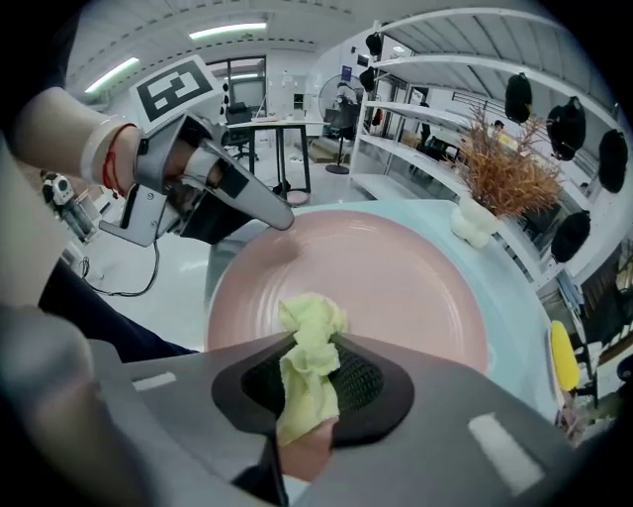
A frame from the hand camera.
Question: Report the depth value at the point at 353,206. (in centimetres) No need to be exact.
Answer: 25 centimetres

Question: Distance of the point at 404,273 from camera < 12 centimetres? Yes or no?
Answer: no

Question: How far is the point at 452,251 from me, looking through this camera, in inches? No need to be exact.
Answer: 8 inches

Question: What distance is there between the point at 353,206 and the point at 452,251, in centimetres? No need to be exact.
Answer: 20 centimetres

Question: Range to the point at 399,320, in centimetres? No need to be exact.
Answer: 13 centimetres

